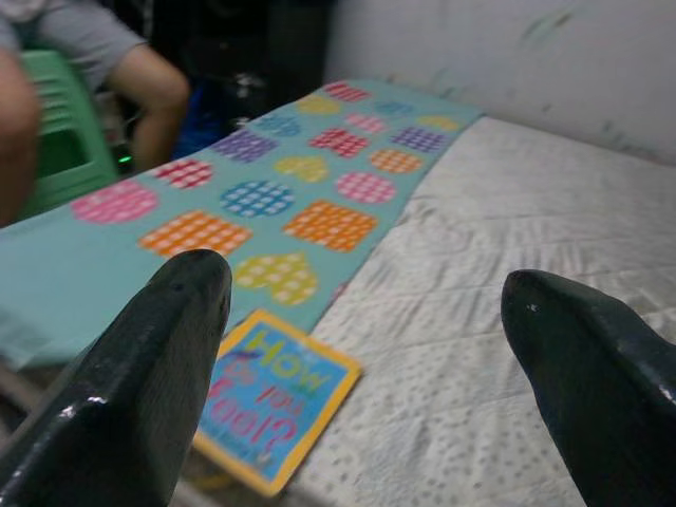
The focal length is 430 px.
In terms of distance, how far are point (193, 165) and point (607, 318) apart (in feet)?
2.938

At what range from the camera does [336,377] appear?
1.630 feet

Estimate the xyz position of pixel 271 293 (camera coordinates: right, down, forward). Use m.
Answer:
(-0.097, 0.053, 0.605)

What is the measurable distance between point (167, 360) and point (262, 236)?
2.158 feet

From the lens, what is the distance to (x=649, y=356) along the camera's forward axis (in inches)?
2.45

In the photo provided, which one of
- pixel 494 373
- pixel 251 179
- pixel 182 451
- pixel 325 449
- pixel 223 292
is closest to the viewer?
pixel 182 451

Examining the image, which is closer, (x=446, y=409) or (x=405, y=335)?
(x=446, y=409)

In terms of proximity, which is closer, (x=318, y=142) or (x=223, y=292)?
(x=223, y=292)

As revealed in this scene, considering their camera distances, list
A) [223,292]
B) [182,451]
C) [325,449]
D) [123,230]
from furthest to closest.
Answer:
[123,230]
[325,449]
[223,292]
[182,451]

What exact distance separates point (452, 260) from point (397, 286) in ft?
0.420

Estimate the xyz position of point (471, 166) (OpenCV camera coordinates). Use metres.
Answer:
(0.317, -0.216, 1.035)

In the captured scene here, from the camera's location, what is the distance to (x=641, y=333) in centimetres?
6.7

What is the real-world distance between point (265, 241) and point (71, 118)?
69.8 cm

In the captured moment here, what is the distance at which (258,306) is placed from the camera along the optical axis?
1.896 ft

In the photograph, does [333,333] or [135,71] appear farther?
[135,71]

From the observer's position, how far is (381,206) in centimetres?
83.6

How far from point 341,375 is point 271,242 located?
28.2 centimetres

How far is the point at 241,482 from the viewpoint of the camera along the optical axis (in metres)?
0.400

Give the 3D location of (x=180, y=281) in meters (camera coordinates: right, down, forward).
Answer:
(-0.030, 0.005, 0.080)

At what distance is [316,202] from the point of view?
0.818 metres

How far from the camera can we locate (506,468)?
43.7 cm

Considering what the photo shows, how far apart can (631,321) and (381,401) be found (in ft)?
1.460

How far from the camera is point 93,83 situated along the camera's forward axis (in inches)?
40.21
